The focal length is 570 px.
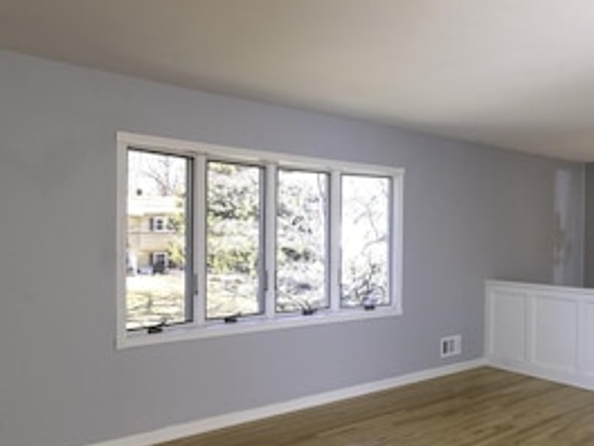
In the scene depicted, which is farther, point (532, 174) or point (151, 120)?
point (532, 174)

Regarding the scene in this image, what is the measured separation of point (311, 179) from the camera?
512cm

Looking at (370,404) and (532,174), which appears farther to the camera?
(532,174)

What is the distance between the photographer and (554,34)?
9.19 ft

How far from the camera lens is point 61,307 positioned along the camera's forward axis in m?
3.92

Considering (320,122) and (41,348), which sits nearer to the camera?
(41,348)

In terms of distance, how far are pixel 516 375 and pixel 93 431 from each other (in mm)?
4008

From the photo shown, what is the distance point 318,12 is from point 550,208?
17.4ft

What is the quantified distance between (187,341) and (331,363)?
4.38 feet

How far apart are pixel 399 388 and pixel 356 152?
228cm

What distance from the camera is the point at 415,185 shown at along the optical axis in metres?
5.61

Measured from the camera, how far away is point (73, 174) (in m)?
3.98

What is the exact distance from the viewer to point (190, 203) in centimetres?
449

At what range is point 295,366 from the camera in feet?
15.8

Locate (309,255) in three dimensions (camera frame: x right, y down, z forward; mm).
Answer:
(166, 295, 5099)

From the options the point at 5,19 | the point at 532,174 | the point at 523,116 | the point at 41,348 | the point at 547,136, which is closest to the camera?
the point at 5,19

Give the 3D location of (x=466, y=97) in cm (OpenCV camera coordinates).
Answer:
(131, -94, 417)

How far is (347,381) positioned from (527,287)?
7.31 ft

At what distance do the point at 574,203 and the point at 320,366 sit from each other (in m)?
4.57

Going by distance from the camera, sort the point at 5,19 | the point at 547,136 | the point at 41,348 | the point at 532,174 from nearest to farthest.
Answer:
the point at 5,19
the point at 41,348
the point at 547,136
the point at 532,174

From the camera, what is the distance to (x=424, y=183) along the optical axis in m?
5.68

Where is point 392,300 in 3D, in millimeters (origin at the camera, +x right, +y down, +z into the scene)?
(983, 765, 5476)

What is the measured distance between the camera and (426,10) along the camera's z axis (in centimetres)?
263
